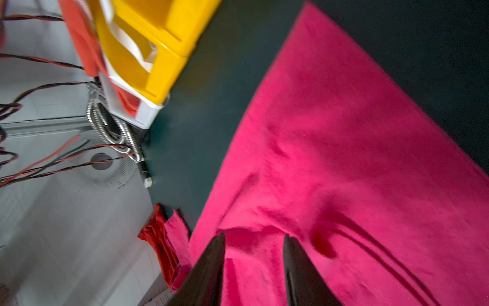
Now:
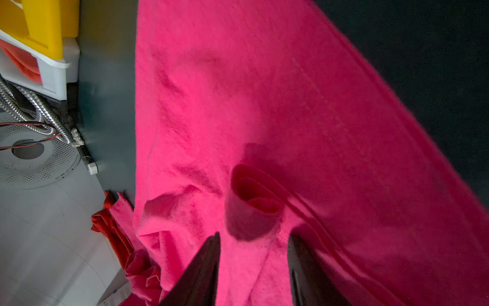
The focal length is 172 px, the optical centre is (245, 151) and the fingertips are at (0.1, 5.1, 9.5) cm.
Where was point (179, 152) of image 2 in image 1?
[271, 200]
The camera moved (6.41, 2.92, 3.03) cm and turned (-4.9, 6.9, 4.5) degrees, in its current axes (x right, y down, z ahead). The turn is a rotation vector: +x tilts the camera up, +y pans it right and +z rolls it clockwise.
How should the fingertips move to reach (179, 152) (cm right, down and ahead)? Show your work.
In image 1: (271, 200)
Lens distortion: small
With the camera's turn undone = (271, 200) rotated by (4.9, -6.9, -4.5) degrees = (253, 183)
Shift in x = 253 − 179 = 74 px
Pixels from centre = 253 − 245 = 8 px
Depth = (focal length × move right − pixels from centre × move ahead) / shift = (172 × 6.41 − 8 × 3.03) / 74 = (1102.52 − 24.24) / 74 = 1078.28 / 74 = 14.6 cm
Right of the camera = (x − centre x) × depth / focal length = (179 − 245) × 14.6 / 172 = -5.6 cm
Down from the camera = (y − centre y) × depth / focal length = (152 − 151) × 14.6 / 172 = 0.1 cm
From the fingertips = (right, down, depth) − fingertips = (-5.6, 0.1, 14.6) − (0.1, 5.1, 9.5) = (-5.7, -5.0, 5.1) cm
If I closed now, would that point be between the fingertips? no
